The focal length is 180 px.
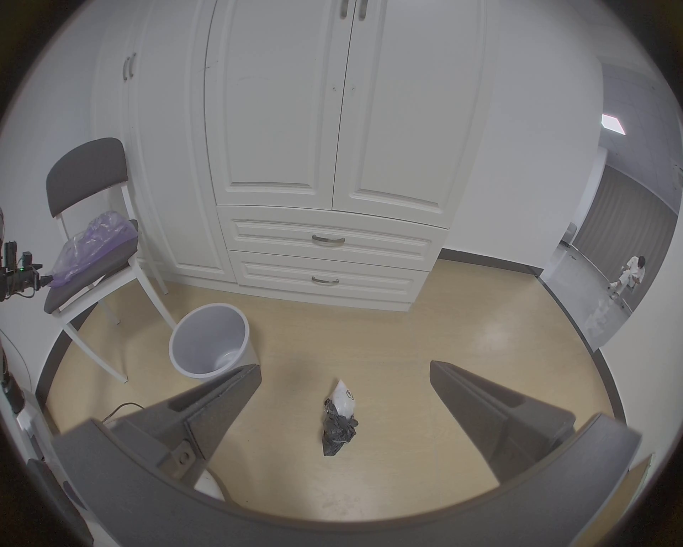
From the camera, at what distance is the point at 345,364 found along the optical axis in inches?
24.96

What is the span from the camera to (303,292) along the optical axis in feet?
2.604

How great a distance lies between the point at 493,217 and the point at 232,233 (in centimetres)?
156.4

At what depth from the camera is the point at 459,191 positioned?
0.478m

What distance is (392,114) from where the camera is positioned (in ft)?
1.204

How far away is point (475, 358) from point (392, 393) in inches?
17.57

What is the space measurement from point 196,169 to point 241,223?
243 mm

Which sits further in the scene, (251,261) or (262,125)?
(251,261)

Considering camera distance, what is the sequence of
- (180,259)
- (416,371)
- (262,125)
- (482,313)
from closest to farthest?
(262,125) → (416,371) → (180,259) → (482,313)

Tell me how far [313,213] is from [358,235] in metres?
0.158

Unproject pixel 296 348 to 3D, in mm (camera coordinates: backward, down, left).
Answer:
(-661, 280, 168)

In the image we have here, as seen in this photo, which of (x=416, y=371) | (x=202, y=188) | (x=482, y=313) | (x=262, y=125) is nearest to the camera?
(x=262, y=125)

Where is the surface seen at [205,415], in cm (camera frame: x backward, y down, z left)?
(-4.1, 4.5, 4.4)

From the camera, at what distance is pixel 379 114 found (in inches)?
14.60

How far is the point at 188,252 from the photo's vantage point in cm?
66.5

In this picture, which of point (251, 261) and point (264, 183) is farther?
point (251, 261)

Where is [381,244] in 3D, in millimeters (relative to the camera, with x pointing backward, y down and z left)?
(-614, -99, -136)

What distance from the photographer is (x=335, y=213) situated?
54.9cm

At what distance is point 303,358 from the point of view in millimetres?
634

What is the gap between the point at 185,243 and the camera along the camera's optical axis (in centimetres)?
63.6

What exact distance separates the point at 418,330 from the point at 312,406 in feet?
1.793

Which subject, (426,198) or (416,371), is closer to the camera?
(426,198)

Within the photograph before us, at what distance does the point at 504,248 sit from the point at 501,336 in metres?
0.822
